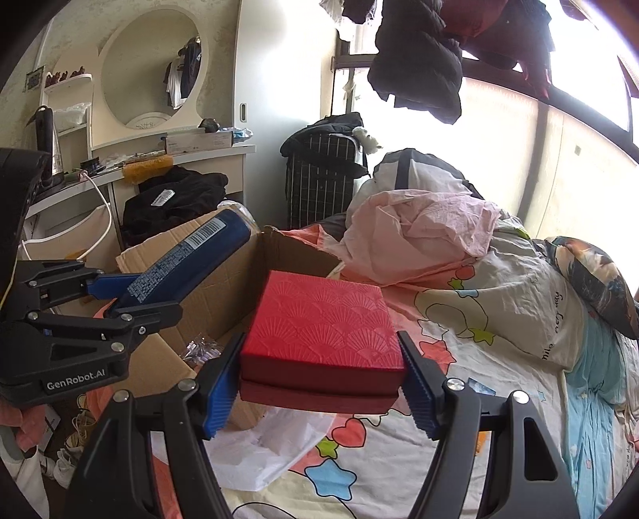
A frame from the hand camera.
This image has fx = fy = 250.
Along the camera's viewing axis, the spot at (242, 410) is 0.241 meters out.
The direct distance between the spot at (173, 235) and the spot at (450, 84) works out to 0.976 meters.
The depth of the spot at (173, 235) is 0.321 meters.
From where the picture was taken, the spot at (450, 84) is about 0.597 meters away.
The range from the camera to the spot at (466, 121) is 0.927 meters.
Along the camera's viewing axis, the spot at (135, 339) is 0.108 meters out.
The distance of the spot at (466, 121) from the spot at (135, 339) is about 1.452 meters.
